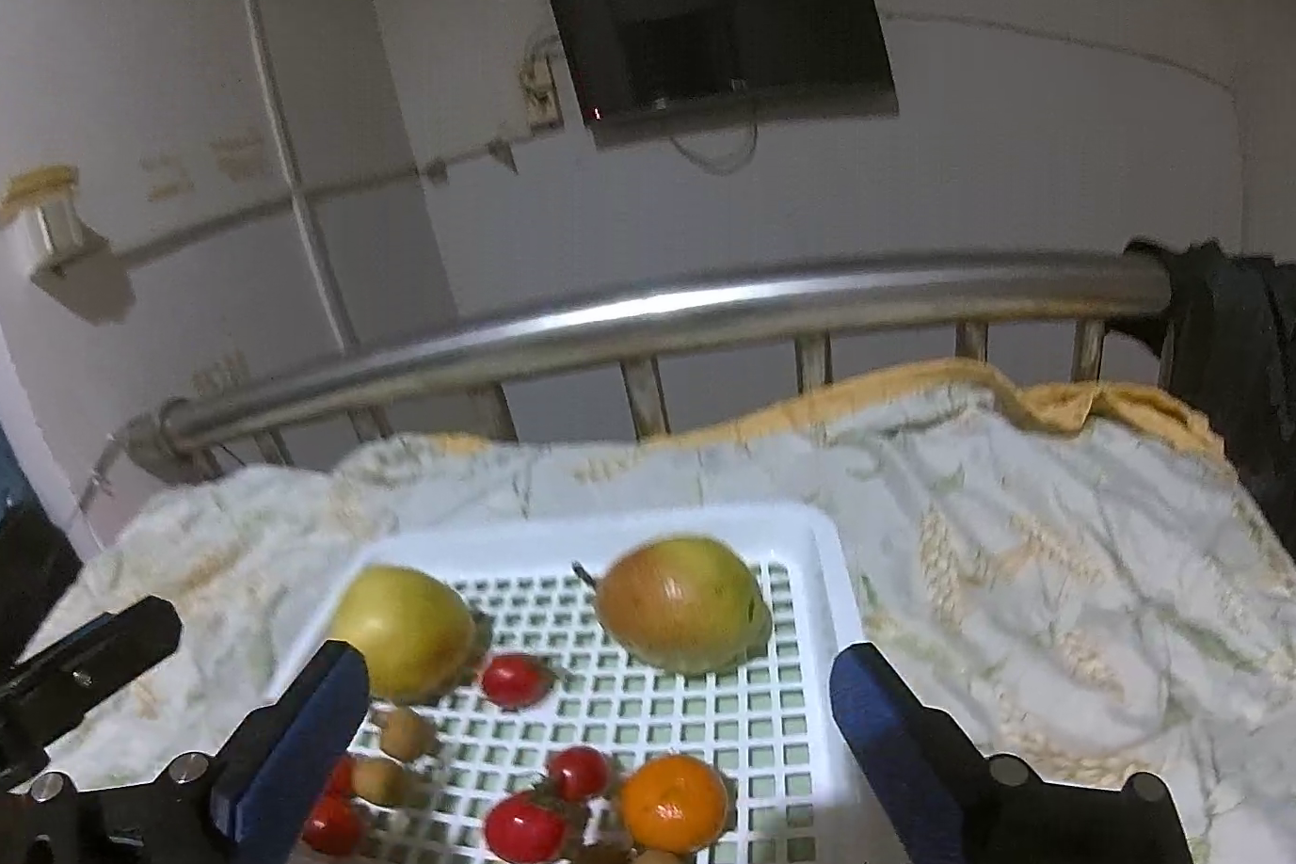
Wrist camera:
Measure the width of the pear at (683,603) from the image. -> about 2.9 inches
